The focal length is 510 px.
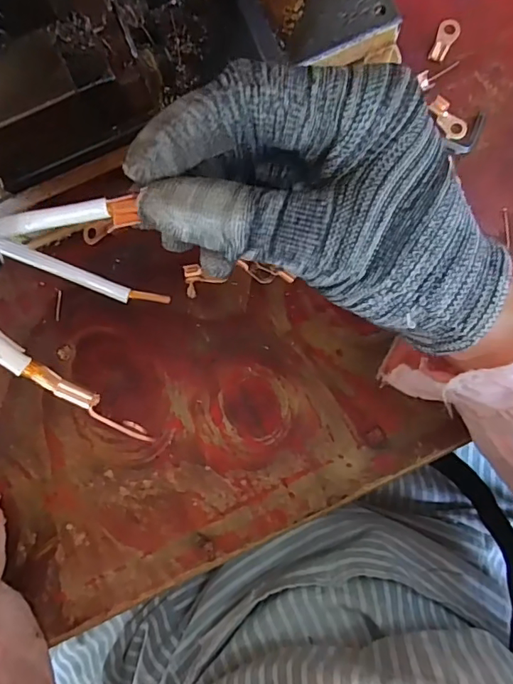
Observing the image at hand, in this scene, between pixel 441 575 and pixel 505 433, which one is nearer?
pixel 505 433

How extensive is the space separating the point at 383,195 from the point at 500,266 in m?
0.051

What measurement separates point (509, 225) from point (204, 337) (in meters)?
0.176

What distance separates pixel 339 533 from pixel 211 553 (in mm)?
130

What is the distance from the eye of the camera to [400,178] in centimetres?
14.7

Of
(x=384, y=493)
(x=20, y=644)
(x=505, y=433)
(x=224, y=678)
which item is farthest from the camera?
(x=384, y=493)

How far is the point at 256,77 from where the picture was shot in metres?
0.143

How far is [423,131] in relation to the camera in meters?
0.148

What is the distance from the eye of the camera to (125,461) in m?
0.276

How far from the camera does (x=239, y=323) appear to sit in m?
0.278

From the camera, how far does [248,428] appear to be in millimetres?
274

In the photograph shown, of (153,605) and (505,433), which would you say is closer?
(505,433)

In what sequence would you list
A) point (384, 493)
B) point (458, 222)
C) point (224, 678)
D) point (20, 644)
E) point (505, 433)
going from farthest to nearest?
point (384, 493)
point (224, 678)
point (20, 644)
point (505, 433)
point (458, 222)

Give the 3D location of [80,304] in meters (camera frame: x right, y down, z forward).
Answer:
(-0.099, -0.021, 0.285)

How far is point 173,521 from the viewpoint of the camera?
27.3 cm

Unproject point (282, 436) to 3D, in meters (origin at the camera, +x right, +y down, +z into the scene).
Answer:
(0.014, 0.051, 0.273)

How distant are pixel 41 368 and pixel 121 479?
113 mm

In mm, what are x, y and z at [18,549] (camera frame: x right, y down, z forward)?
(-129, 113, 276)

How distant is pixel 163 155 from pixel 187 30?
10.4 centimetres

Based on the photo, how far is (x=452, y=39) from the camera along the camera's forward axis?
28.4cm

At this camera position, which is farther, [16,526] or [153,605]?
[153,605]

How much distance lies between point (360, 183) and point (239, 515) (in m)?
0.190

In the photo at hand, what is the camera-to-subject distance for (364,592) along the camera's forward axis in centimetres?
31.7
